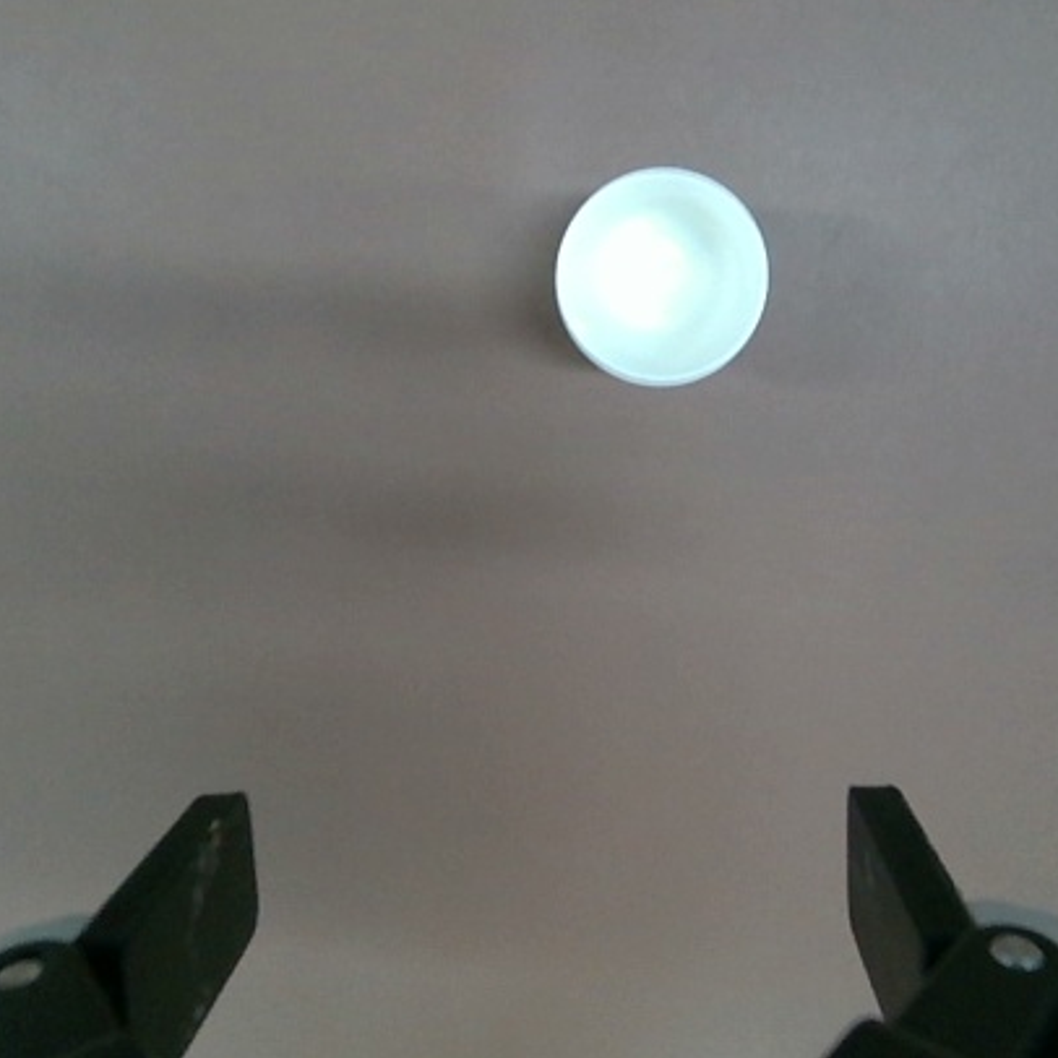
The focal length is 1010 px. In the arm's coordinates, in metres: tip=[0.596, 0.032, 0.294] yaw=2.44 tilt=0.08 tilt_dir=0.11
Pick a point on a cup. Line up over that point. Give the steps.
Cup: pixel (663, 277)
Spot straight below the gripper: (620, 459)
Error right in the image ~ 0.020 m
Error up in the image ~ 0.082 m
Image right, in the arm's axes = (cos(yaw), sin(yaw)) = (cos(2.44), sin(2.44)) = (-0.764, 0.645)
Image up, in the arm's axes = (-sin(yaw), cos(yaw)) = (-0.645, -0.764)
Move = error right * image right + error up * image up = 0.020 * (-0.764, 0.645) + 0.082 * (-0.645, -0.764) = (-0.068, -0.050) m
Goal = tip + move = (0.596, 0.032) + (-0.068, -0.050) = (0.528, -0.018) m
Length of the move = sqrt((-0.068)**2 + (-0.050)**2) = 0.084 m
Lined up before the move (within 0.02 m)? 0.084 >= 0.02, so no
